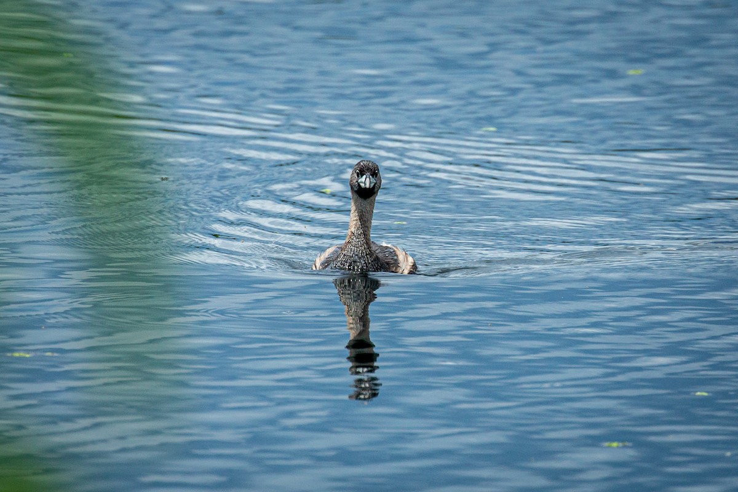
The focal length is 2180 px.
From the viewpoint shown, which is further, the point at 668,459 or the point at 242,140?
the point at 242,140

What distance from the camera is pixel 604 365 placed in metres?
21.2

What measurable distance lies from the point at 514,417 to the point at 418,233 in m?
17.0

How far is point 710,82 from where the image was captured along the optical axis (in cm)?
5494

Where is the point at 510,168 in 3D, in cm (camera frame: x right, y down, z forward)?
(273, -150, 4209)

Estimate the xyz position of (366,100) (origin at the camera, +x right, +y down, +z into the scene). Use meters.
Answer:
(-0.07, -3.56, 53.31)

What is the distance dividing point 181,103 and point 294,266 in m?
21.7

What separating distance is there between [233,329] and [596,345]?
3937mm

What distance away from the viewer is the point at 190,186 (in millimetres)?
40031

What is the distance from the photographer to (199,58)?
60.8 m

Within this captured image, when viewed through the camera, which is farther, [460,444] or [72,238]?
[460,444]

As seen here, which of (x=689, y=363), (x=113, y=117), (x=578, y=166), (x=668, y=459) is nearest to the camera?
(x=113, y=117)

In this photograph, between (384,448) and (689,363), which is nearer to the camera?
(384,448)

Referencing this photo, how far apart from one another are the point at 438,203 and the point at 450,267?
23.9 ft

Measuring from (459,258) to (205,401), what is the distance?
528 inches

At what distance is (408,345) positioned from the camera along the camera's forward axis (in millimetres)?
22719

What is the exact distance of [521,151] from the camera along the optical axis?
44.1m

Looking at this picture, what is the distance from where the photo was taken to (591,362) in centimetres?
2141

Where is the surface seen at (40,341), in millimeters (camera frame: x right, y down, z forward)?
(-3332, 965, 22125)

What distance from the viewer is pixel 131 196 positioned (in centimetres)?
612

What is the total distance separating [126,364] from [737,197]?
3196cm

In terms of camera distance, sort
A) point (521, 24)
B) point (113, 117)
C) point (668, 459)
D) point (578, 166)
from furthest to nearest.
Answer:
point (521, 24)
point (578, 166)
point (668, 459)
point (113, 117)

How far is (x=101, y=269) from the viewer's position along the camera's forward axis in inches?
265
